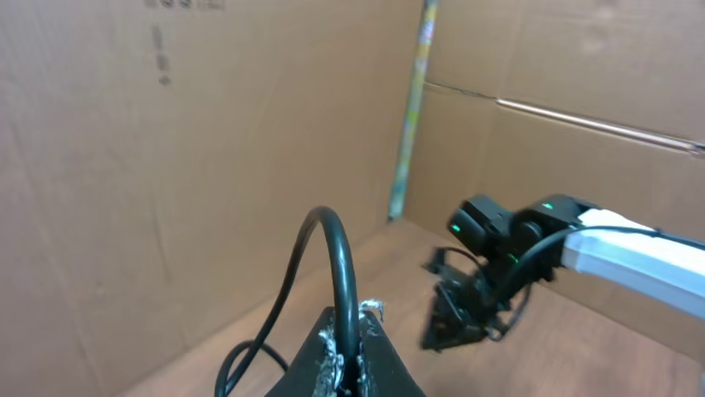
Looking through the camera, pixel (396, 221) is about 1.198 m away.
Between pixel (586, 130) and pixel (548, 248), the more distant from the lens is pixel (586, 130).
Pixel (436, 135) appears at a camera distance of 1.020 m.
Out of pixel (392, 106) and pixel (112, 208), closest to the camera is pixel (112, 208).
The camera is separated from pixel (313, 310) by 0.831 m.
